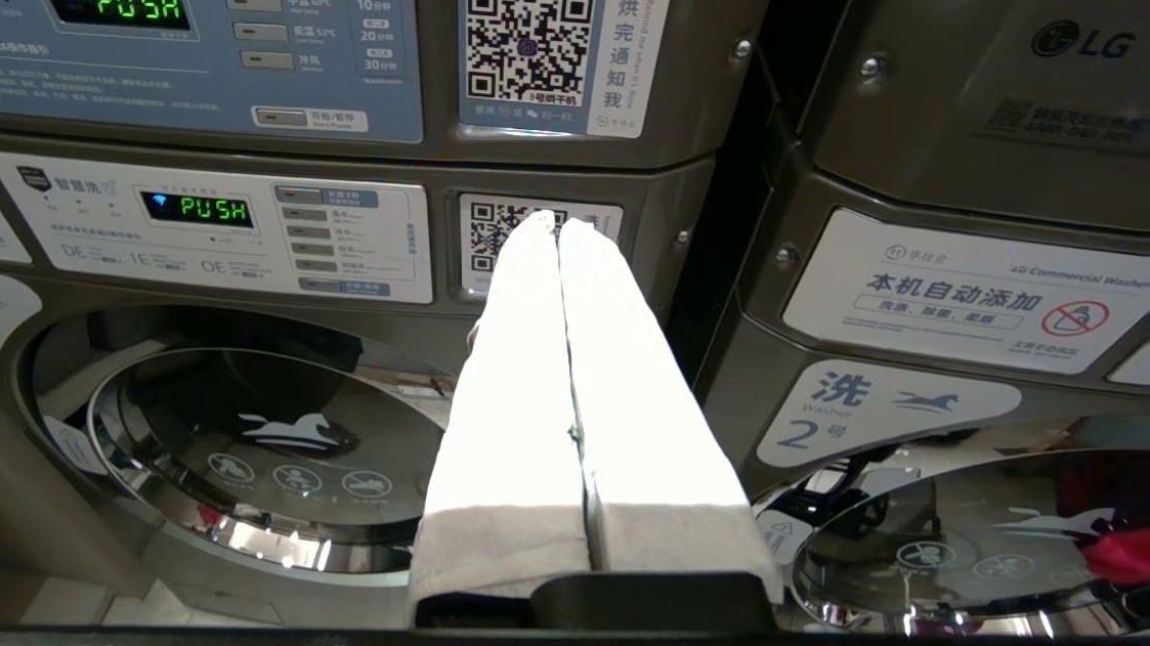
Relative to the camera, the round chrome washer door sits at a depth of 701 millimeters.
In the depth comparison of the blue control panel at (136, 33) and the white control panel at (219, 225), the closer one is the blue control panel.
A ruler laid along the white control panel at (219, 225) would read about 285 millimeters.
